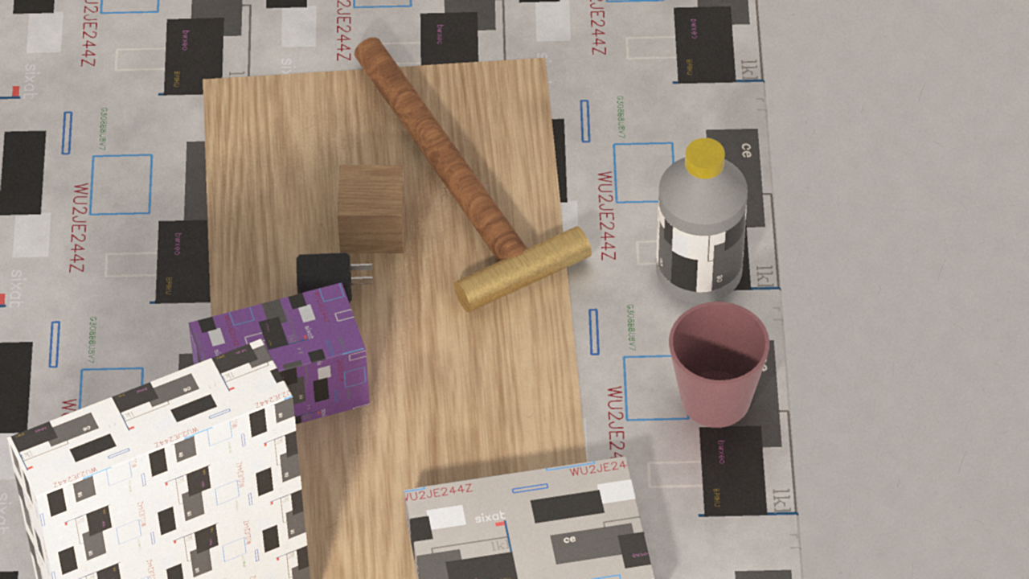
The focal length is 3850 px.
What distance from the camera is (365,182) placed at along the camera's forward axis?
10.007 feet

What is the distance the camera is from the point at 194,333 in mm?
2933

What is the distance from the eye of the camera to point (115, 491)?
2.638 meters

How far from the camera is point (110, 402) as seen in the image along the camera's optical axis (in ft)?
8.678

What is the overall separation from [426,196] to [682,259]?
0.232 meters

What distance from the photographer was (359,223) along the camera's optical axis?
119.68 inches

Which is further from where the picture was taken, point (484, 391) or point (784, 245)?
point (784, 245)

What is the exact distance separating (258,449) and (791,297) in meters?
1.570

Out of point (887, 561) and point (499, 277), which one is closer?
point (499, 277)

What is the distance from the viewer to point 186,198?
10.196 feet

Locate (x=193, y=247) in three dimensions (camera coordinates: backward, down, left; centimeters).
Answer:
(-307.8, -3.4, 25.6)

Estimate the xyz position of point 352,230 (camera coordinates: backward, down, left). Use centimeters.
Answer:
(-304.7, -4.7, 12.8)

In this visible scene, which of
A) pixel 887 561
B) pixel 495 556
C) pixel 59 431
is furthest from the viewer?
pixel 887 561

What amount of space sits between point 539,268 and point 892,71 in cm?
140.1

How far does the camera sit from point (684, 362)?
2970 mm

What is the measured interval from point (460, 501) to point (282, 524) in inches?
6.89

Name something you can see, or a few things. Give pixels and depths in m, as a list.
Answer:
- box (298, 347): 2.924 m
- bottle (701, 224): 2.959 m

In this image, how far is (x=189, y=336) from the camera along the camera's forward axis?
3.027 metres
